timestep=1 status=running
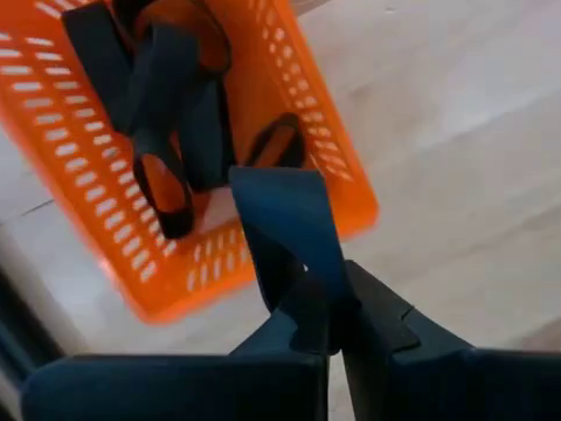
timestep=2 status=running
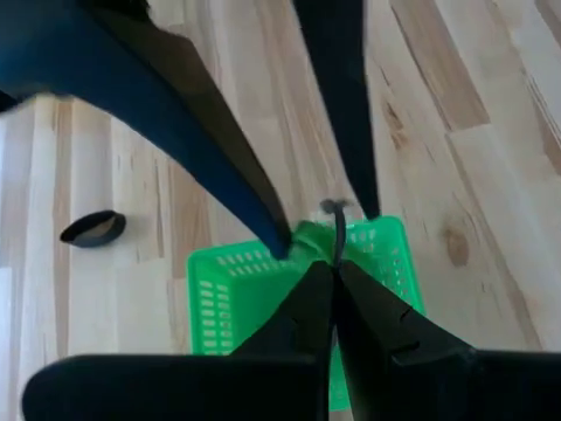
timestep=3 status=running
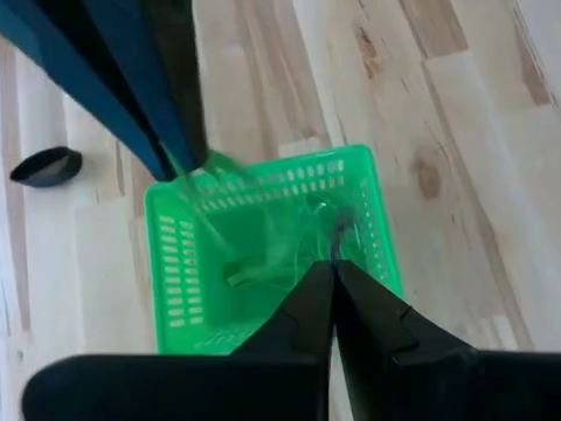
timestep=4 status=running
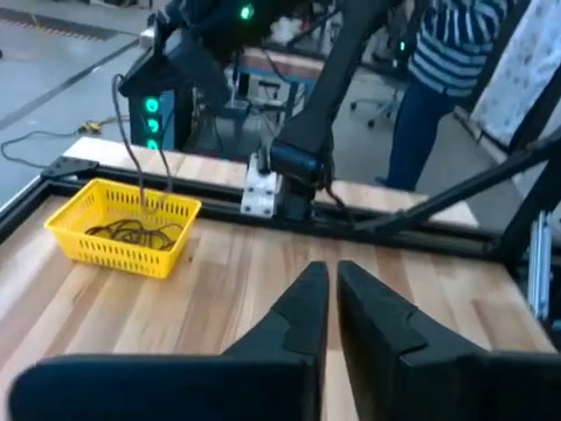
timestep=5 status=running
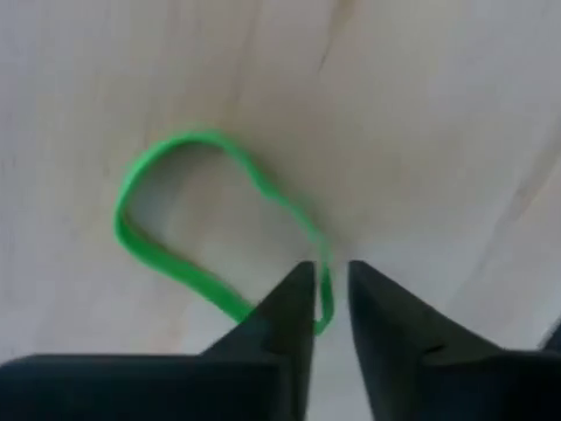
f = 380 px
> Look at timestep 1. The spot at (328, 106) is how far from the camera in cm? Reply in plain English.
The spot at (328, 106) sits about 14.1 centimetres away.
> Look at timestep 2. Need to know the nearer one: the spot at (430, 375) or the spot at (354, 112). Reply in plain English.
The spot at (430, 375) is closer.
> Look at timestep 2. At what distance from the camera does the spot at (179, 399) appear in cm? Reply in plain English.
I'd say 3.6 centimetres.
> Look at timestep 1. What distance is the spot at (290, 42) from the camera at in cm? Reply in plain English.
I'd say 13.9 centimetres.
